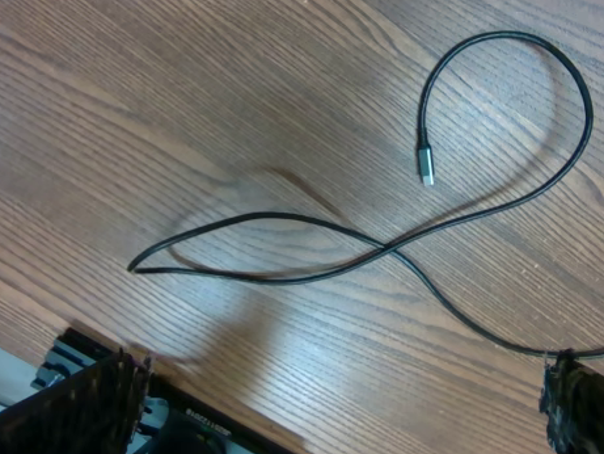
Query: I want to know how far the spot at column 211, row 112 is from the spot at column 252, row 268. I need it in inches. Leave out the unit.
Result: 5.2
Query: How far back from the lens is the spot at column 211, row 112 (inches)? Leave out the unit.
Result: 13.4
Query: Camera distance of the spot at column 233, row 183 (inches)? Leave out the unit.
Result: 13.9
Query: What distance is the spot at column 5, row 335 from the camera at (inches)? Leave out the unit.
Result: 16.9
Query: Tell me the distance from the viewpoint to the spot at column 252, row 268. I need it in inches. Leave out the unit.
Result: 14.7
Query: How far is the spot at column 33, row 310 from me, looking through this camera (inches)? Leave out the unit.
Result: 16.4
